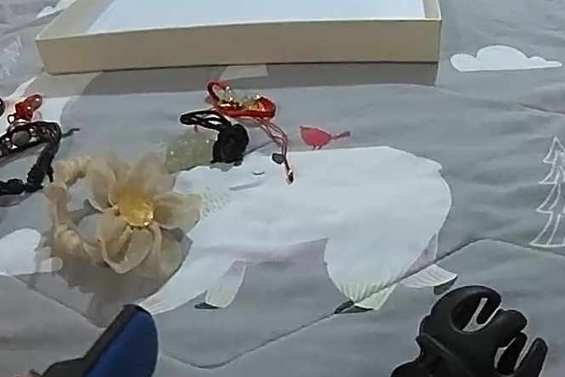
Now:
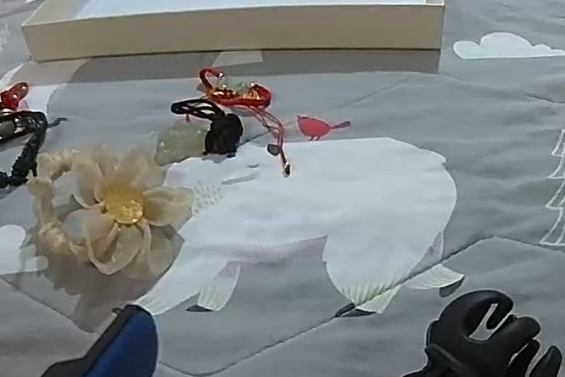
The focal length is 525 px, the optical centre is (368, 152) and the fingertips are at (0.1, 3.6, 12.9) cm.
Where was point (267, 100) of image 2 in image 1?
[272, 112]
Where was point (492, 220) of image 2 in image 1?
[485, 223]
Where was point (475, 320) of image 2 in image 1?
[466, 314]
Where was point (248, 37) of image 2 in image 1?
[253, 52]
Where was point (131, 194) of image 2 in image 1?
[143, 197]
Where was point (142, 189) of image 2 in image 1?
[153, 194]
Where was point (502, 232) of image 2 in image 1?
[494, 234]
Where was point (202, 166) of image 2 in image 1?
[210, 174]
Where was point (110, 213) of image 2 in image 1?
[123, 216]
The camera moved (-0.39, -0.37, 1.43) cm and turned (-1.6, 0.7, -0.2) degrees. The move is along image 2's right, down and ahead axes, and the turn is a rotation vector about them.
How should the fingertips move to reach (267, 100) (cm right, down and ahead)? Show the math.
In image 1: (272, 112)
Lens distortion: small
Corrected for the turn = (272, 112) rotated by (1.6, -0.7, 0.2) degrees = (265, 97)
Parallax in y = 97 − 100 = -3 px, too small to triangulate
Depth ≈ 30.8 cm
Right of the camera = (x − centre x) × depth ÷ focal length = (267 − 368) × 30.8 ÷ 525 = -5.9 cm
Down from the camera = (y − centre y) × depth ÷ focal length = (100 − 152) × 30.8 ÷ 525 = -3.1 cm
From the fingertips = (right, down, depth) − fingertips = (-5.9, -3.1, 30.8) − (0.1, 3.6, 12.9) = (-6.0, -6.7, 17.9) cm
Is that point where the fingertips would close? no
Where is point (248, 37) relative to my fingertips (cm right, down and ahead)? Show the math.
In image 1: (253, 52)
Lens distortion: small
Corrected for the turn = (253, 52) rotated by (1.6, -0.7, 0.2) degrees = (246, 36)
Parallax in x = 246 − 248 = -2 px, too small to triangulate
Depth ≈ 35.0 cm
Right of the camera ≈ -8.3 cm
Down from the camera ≈ -7.9 cm
From the fingertips = (right, down, depth) − fingertips = (-8.3, -7.9, 35.0) − (0.1, 3.6, 12.9) = (-8.4, -11.5, 22.1) cm
Is that point where the fingertips would close? no
